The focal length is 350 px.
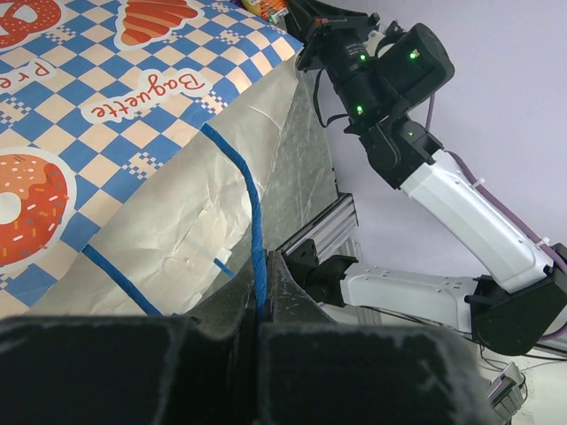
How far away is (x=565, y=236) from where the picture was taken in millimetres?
642

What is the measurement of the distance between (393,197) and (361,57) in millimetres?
442

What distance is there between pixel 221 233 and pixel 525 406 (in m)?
1.13

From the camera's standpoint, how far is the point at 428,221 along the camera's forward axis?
30.94 inches

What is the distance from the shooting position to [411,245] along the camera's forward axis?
84.3 centimetres

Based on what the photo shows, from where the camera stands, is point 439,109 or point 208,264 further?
point 439,109

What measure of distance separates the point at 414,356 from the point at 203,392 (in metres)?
0.03

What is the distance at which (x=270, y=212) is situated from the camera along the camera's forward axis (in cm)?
64.7

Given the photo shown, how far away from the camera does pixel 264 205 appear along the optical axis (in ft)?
2.08

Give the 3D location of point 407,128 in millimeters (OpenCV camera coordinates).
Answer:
(154, -106, 425)

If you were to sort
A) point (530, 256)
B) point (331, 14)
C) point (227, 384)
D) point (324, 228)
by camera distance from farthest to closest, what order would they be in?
point (324, 228) > point (331, 14) > point (530, 256) > point (227, 384)

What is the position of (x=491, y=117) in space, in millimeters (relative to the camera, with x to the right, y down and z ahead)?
(373, -174, 614)

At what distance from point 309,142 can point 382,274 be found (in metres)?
0.32

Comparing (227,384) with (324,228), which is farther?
(324,228)

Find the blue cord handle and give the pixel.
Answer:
[254, 222]

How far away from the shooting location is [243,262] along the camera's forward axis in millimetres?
600

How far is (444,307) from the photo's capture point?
464 mm

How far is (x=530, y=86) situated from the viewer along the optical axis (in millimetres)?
560
